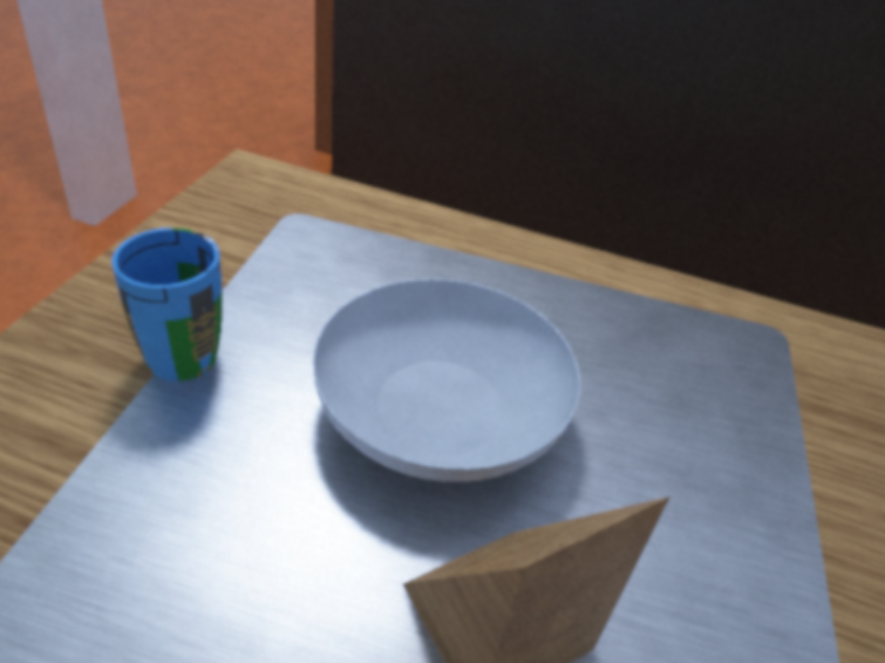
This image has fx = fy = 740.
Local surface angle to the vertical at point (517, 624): 0 deg
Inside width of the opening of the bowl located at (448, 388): 17.7 cm
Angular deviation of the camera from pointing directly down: 49 deg
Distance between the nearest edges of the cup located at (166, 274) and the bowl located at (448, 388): 7.0 cm
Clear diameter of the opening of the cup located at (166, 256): 6.0 cm
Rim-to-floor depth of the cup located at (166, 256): 8.6 cm
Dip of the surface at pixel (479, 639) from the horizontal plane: 90 deg
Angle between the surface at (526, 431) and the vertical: 60 deg
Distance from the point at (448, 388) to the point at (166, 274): 21.7 cm
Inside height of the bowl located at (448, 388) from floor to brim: 4.4 cm
